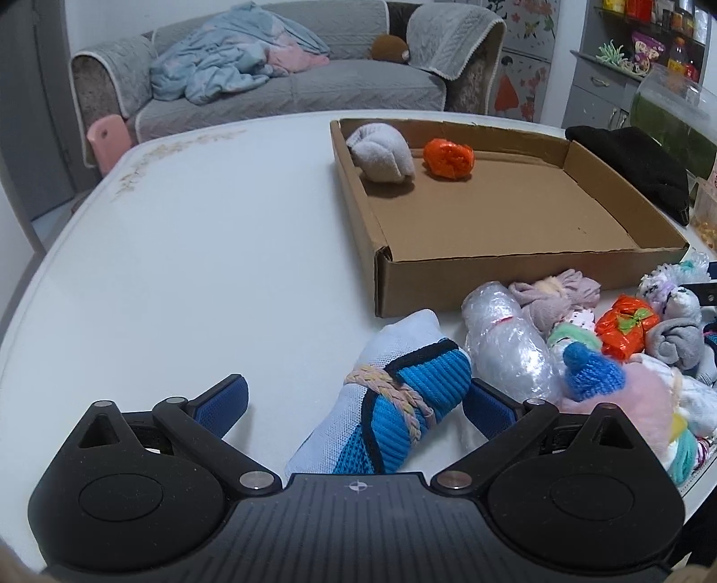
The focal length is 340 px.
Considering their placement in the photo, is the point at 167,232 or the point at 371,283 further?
the point at 167,232

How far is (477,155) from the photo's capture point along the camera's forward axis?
363mm

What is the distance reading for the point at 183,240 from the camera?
0.835 feet

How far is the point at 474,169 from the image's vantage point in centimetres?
34.3

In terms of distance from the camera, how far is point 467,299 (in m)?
0.190

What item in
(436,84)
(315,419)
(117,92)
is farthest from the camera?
(436,84)

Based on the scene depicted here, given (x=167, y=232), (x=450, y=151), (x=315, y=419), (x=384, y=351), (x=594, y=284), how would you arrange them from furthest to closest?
(x=450, y=151)
(x=167, y=232)
(x=594, y=284)
(x=315, y=419)
(x=384, y=351)

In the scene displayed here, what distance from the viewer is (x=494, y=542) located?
0.140ft

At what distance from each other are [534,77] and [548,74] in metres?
0.112

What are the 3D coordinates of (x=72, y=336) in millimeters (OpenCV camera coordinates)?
(-213, 23, 183)

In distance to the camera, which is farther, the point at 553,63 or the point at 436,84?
the point at 553,63

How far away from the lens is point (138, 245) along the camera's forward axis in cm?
25.1

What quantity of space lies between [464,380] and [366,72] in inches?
53.30

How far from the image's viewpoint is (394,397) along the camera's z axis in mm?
120

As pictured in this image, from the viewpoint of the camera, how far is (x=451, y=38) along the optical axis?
914 millimetres

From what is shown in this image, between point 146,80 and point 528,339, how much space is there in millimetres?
1551

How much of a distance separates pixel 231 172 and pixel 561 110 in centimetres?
175.2

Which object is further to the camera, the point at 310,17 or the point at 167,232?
the point at 310,17

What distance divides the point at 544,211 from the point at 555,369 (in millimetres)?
223

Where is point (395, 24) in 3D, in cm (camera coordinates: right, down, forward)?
(19.3, -140.5, 124.1)

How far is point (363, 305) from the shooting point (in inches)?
8.27

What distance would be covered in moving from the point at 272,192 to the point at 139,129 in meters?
1.030

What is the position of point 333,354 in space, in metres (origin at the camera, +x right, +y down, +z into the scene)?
(-0.013, 0.028, 0.185)
